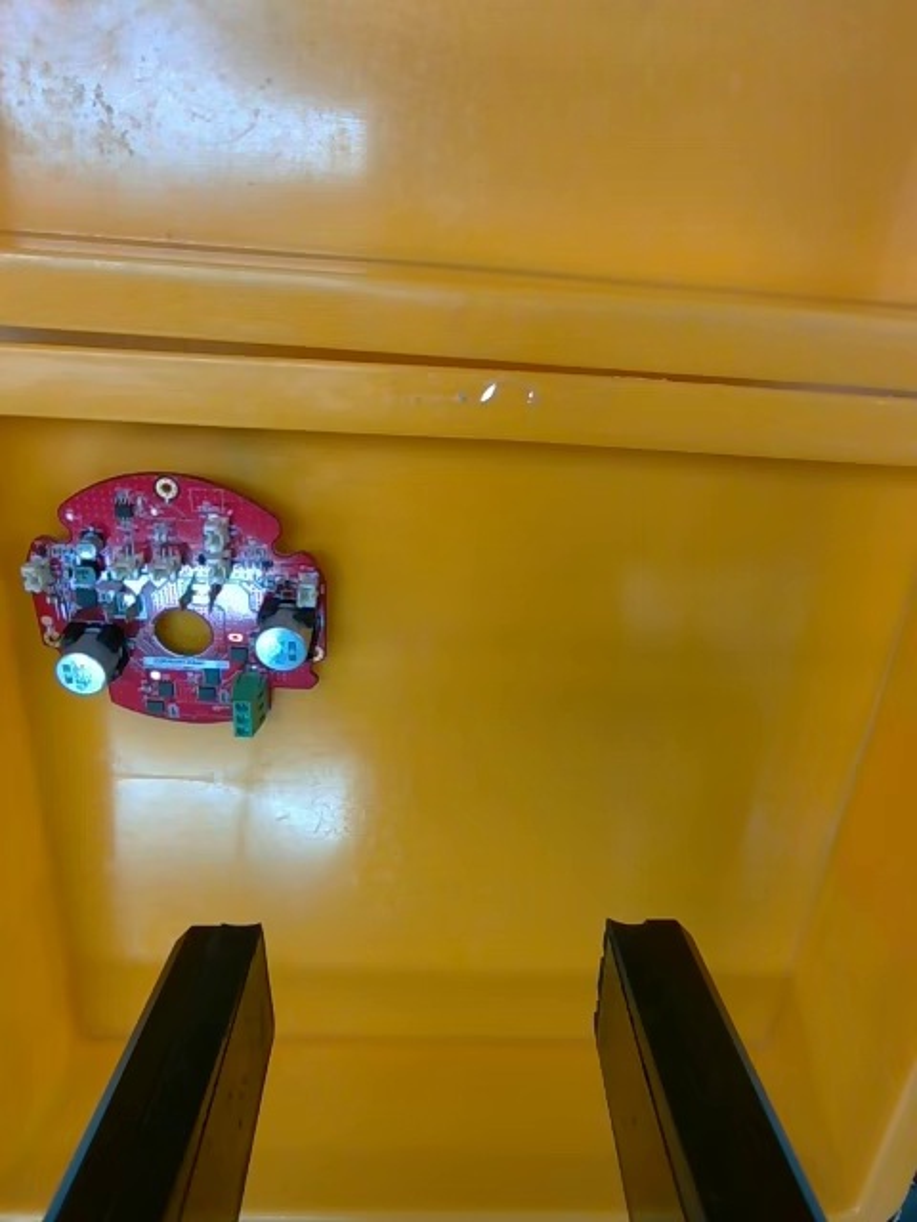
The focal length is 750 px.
[request] Assuming the axes x right, y up, z forward, what is the location of the silver capacitor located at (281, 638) in millimetres relative to the camera?
[reply] (-47, -14, 222)
